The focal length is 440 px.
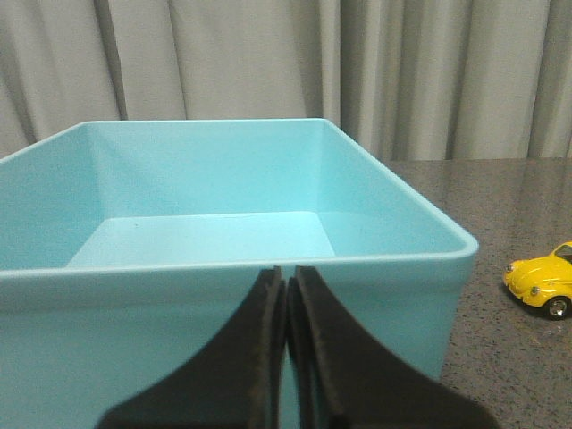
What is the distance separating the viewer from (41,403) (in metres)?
0.16

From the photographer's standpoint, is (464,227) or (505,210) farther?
(505,210)

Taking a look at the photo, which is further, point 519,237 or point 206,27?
point 206,27

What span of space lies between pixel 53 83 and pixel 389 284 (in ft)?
2.01

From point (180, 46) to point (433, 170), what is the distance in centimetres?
40.3

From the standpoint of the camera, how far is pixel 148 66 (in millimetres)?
613

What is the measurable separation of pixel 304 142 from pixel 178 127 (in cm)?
12.5

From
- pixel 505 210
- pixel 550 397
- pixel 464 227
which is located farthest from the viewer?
pixel 505 210

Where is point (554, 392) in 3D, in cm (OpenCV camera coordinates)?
(13.7, 10.1, 22.5)

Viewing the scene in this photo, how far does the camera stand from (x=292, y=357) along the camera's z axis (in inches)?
4.35

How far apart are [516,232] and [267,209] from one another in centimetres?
24.2

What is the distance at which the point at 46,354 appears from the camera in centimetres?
14.9

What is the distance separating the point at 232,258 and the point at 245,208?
0.10 metres

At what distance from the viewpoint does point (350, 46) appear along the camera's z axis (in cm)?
67.1

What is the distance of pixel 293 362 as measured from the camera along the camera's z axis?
10.9cm

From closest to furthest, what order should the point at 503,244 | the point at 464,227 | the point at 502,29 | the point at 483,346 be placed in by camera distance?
1. the point at 483,346
2. the point at 503,244
3. the point at 464,227
4. the point at 502,29

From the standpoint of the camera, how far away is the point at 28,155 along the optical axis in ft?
1.01

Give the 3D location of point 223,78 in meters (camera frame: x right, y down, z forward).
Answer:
(-0.091, -0.169, 0.639)

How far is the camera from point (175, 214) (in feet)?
1.48

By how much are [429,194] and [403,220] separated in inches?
13.11

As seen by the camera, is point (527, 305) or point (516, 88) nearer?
point (527, 305)

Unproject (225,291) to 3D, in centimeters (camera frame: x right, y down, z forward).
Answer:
(-2.0, 3.2, 14.5)

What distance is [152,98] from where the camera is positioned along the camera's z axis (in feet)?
2.06
